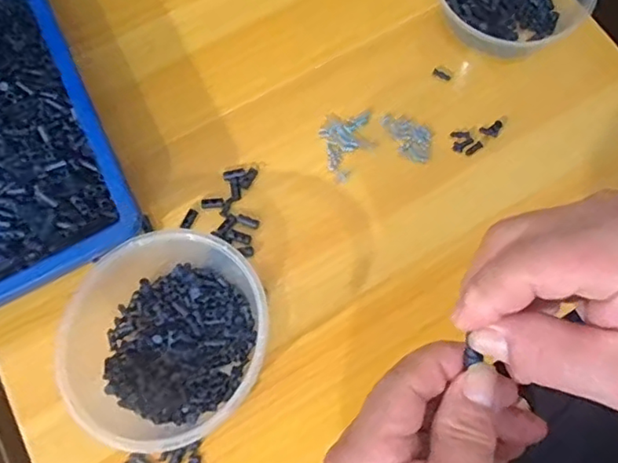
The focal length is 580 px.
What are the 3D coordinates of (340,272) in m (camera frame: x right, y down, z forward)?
(0.026, 0.033, 0.481)

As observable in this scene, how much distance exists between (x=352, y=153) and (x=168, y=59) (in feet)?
0.638

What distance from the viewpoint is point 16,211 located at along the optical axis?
49.1 centimetres

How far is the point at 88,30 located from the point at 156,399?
0.343m

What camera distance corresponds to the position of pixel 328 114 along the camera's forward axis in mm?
511

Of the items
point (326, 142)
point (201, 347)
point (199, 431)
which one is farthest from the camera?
point (326, 142)

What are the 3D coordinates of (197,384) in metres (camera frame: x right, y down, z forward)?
(-0.080, 0.109, 0.445)

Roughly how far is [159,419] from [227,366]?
2.25 inches

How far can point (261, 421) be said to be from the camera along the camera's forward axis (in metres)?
0.460

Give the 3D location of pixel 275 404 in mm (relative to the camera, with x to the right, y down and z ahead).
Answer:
(-24, 129, 461)

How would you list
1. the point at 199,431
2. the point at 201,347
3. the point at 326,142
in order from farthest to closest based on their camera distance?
the point at 326,142 → the point at 201,347 → the point at 199,431

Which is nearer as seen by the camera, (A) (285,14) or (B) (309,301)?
(B) (309,301)

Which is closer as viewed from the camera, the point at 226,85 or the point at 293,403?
the point at 293,403

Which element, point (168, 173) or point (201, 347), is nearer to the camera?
point (201, 347)

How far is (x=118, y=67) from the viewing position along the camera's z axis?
0.538 m

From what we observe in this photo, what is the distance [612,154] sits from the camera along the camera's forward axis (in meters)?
0.498

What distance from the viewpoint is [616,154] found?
1.631 ft

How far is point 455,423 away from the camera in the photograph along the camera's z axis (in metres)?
0.238

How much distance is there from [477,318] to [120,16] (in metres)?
0.471

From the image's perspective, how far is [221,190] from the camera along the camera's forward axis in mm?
502

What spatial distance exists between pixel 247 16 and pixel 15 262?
0.291m

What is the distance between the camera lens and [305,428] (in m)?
0.457

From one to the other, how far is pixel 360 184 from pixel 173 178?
16.2 cm
